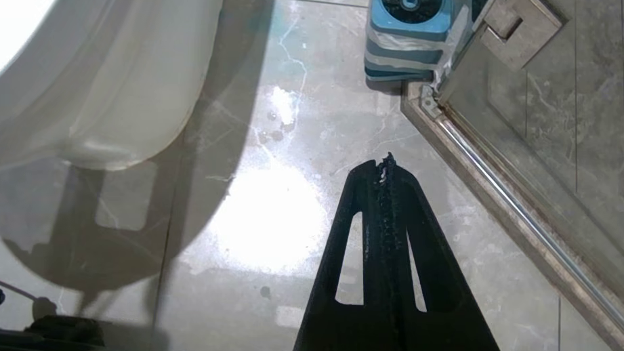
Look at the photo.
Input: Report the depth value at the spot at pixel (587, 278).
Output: ~554 mm
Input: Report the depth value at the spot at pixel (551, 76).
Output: ~448 mm
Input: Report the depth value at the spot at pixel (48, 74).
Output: ~228 mm
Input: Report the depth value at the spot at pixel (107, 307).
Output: ~624 mm
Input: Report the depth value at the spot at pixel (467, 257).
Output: ~617 mm
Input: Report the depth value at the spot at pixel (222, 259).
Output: ~636 mm
